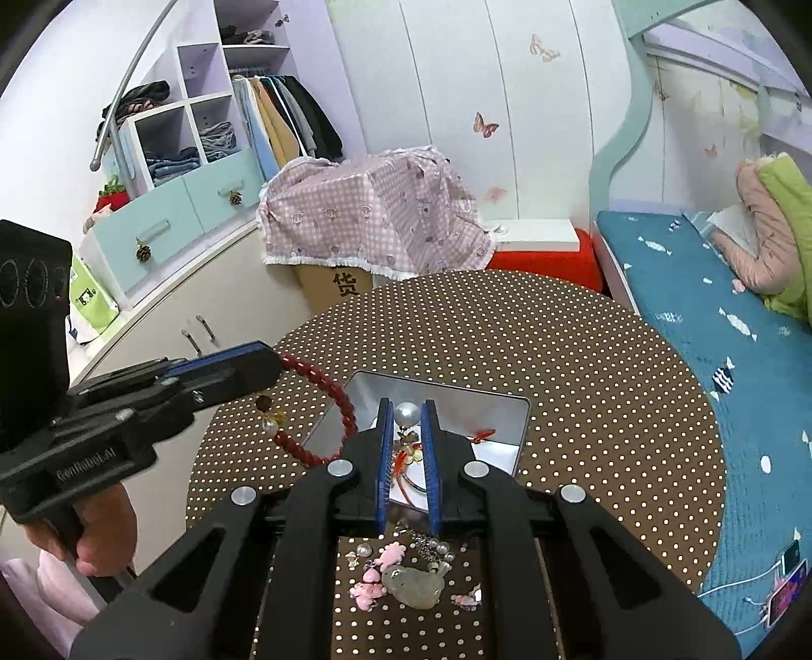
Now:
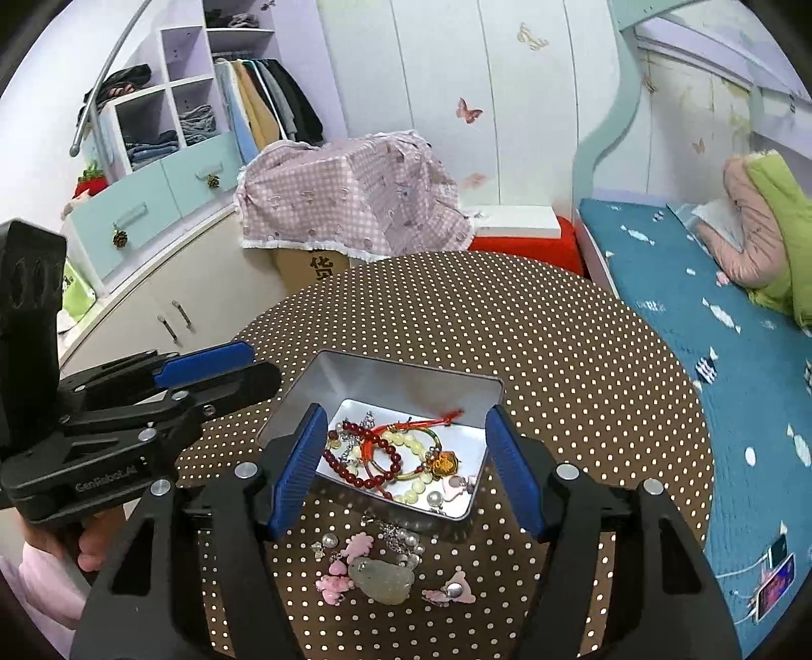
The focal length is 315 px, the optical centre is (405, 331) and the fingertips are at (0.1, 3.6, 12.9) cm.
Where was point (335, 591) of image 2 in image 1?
[368, 597]
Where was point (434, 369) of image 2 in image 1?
[462, 388]
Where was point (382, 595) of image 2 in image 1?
[413, 600]
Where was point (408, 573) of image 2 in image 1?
[439, 580]
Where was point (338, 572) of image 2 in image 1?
[372, 580]
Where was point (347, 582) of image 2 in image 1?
[381, 588]
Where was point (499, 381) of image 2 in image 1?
[524, 398]
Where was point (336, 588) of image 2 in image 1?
[370, 595]
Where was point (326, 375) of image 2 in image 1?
[361, 394]
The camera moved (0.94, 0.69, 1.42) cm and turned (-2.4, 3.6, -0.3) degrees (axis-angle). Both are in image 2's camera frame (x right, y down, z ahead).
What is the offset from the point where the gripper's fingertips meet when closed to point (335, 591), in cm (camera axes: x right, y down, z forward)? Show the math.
Same point in image 1: (368, 597)
Lens distortion: too large to triangulate
Estimated depth ≈ 14.4 cm
Right of the camera ≈ -4.5 cm
Down from the camera ≈ 16.5 cm
From the fingertips = (right, down, depth) - fingertips = (-4.5, 16.5, 14.4) - (0.1, 3.6, 12.9) = (-4.6, 12.9, 1.5) cm
Would closing now pinch that exact spot? no
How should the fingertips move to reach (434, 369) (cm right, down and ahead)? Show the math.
Same point in image 1: (462, 388)
Lens distortion: small
With the camera's turn undone = (462, 388) rotated by (2.4, -3.6, 0.3) degrees = (441, 374)
Shift in x = 441 - 434 = 7 px, too small to triangulate
Estimated depth ≈ 20.5 cm
Right of the camera = (x - centre x) · depth / focal length = (434 - 405) · 20.5 / 315 = 1.9 cm
Down from the camera = (y - centre y) · depth / focal length = (369 - 331) · 20.5 / 315 = 2.5 cm
From the fingertips = (right, down, depth) - fingertips = (1.9, 2.5, 20.5) - (0.1, 3.6, 12.9) = (1.8, -1.1, 7.6) cm
Would closing now pinch that exact spot? no
